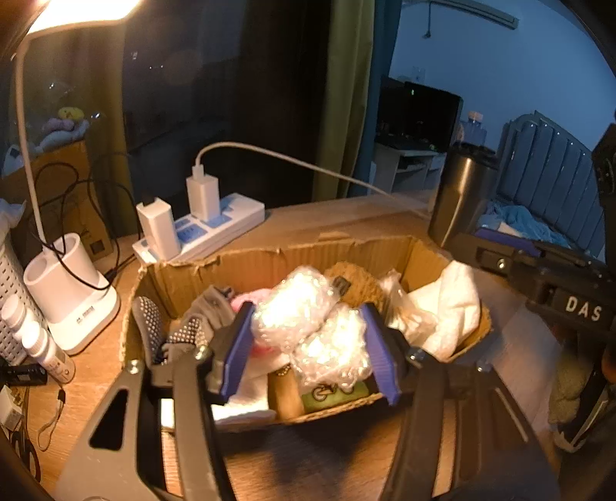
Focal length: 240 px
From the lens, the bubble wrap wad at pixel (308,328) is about 11.3 cm away.
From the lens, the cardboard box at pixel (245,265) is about 18.7 cm away.
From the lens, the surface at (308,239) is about 32.9 cm away.
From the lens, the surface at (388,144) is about 101.5 cm away.
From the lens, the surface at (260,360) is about 16.3 cm away.
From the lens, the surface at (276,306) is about 11.2 cm away.
